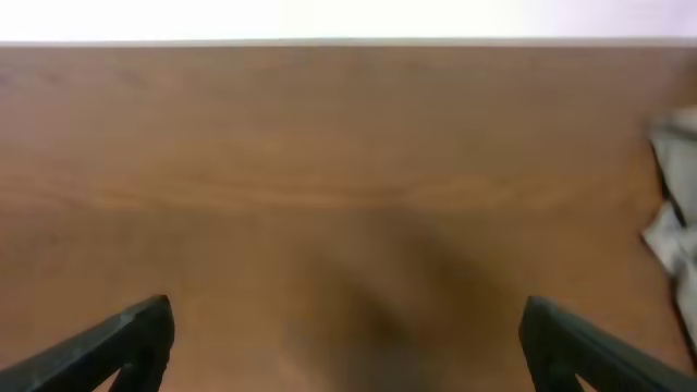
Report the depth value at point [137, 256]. around 31 centimeters
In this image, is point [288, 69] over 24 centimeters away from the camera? yes
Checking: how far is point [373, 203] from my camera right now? around 35 centimeters
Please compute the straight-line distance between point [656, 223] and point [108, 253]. around 50 centimeters
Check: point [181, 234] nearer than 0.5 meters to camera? yes
